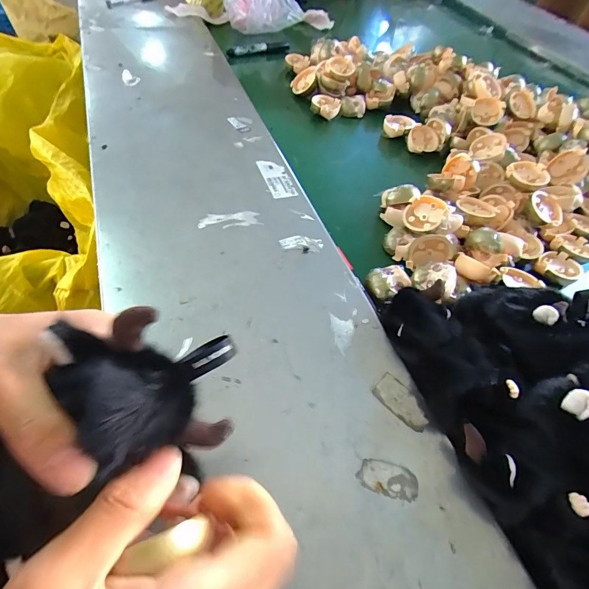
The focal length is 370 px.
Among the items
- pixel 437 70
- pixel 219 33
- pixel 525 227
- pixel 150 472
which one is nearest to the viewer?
pixel 150 472

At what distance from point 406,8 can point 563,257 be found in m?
1.17

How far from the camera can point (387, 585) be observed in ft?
0.74

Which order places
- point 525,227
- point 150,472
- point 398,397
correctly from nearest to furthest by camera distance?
point 150,472 → point 398,397 → point 525,227

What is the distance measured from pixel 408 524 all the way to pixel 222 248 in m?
0.29

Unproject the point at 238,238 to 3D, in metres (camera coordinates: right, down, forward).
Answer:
(-0.062, -0.061, 0.401)

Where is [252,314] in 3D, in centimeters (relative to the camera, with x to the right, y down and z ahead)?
(-3.9, 1.9, 34.1)

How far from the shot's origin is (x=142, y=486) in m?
0.15

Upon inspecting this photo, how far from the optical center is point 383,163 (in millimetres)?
565

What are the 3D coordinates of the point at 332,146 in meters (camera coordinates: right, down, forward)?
(0.059, -0.227, 0.560)

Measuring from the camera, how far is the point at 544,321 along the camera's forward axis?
11.67 inches

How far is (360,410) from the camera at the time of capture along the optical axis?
0.29 metres

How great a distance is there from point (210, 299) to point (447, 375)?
21.5 cm

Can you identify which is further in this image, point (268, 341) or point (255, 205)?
point (255, 205)

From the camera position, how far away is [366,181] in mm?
520

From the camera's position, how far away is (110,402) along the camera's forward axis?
0.14 m

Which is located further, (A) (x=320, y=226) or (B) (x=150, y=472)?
(A) (x=320, y=226)

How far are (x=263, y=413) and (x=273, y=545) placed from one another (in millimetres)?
137

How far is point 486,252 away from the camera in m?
0.41

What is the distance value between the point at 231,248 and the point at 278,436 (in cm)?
20.2

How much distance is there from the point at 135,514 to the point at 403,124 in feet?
2.10

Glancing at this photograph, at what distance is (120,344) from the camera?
165 mm

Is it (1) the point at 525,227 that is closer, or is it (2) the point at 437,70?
(1) the point at 525,227
